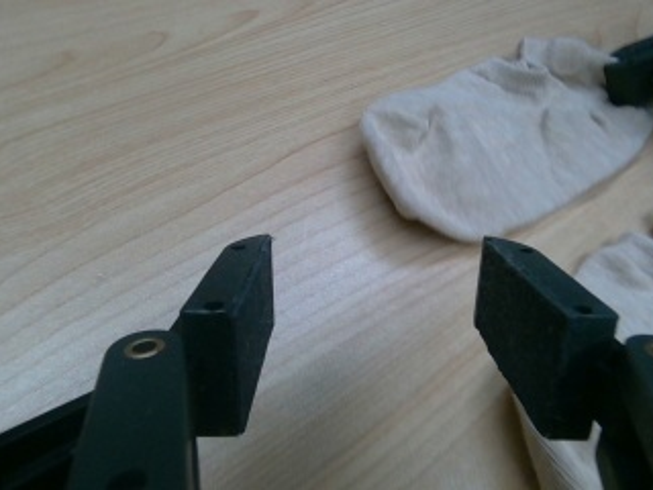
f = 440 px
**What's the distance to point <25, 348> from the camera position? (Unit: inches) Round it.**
Somewhere near 5in.

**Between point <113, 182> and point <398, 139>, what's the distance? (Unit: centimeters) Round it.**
I'd say 11cm.

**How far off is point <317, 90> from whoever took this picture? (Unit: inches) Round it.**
8in or so.

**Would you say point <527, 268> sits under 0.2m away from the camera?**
Yes.

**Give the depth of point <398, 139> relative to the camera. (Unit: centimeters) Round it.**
Looks like 18cm.

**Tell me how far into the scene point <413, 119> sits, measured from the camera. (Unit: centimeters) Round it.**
19cm, roughly.

